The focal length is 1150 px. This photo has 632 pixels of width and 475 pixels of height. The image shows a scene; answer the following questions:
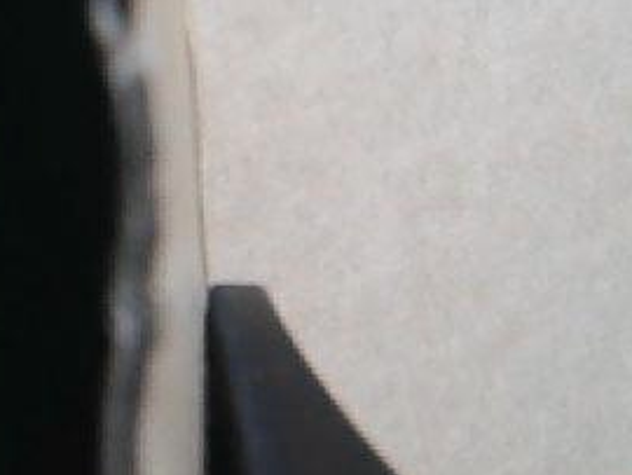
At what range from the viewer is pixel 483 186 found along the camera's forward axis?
0.609 feet

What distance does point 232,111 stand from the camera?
15.0cm

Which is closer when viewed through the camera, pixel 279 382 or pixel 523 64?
pixel 279 382

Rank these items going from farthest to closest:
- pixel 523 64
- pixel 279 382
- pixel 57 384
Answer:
pixel 523 64 > pixel 57 384 > pixel 279 382

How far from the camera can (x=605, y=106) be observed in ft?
0.67

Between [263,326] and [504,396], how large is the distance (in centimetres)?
9.9

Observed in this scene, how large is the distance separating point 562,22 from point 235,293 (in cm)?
10.2

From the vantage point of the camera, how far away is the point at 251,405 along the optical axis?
9.4 cm

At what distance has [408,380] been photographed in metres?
0.18

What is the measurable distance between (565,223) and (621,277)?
19 millimetres

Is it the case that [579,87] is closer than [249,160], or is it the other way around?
[249,160]

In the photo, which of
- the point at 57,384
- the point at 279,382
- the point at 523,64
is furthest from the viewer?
the point at 523,64

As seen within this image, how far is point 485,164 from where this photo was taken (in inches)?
7.28

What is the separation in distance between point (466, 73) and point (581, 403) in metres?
0.07

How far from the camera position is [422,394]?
0.19 metres

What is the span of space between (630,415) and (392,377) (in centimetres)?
6.1

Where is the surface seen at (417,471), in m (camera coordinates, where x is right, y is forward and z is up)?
(0.015, 0.187, -0.035)

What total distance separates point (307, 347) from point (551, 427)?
0.193 feet

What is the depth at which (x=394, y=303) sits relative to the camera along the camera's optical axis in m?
0.18

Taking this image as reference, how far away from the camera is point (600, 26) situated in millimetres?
201

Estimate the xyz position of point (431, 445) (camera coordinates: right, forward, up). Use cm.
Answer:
(1.7, 18.9, -3.1)

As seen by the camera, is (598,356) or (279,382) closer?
(279,382)

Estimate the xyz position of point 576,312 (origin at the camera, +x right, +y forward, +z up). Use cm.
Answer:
(4.3, 20.6, -1.2)
